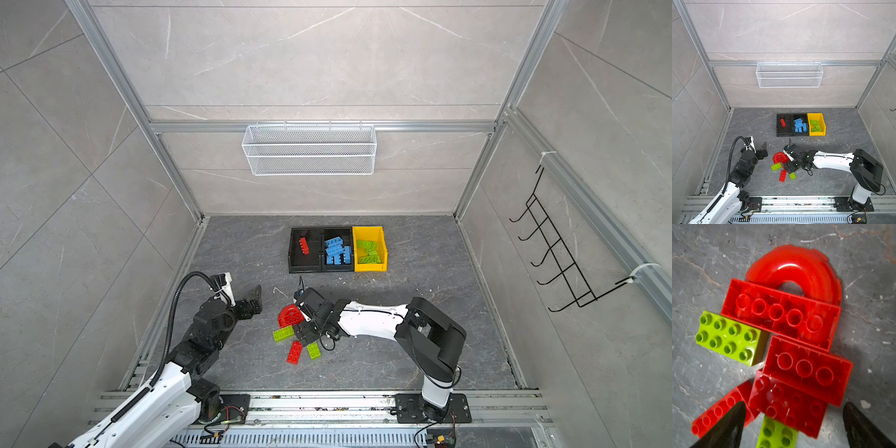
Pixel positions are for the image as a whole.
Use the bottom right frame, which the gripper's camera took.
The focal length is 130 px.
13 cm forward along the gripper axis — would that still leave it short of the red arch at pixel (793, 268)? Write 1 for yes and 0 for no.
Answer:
0
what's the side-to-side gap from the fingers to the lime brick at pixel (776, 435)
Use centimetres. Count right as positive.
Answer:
-1.4
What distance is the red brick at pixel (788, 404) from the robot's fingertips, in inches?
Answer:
0.3
